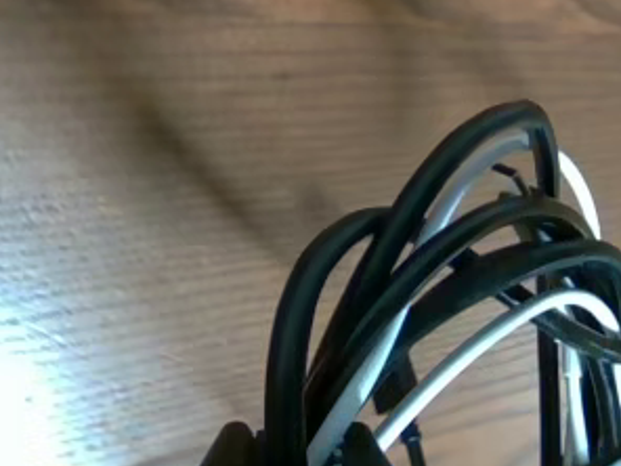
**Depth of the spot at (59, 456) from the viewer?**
Estimated at 0.203m.

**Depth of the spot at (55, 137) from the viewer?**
Estimated at 0.176m.

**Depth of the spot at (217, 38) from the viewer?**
Estimated at 0.191m.

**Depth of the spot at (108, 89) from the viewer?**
Estimated at 0.179m.

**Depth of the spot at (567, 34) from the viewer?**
Estimated at 0.266m.

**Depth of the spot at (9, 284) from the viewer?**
Estimated at 0.180m.

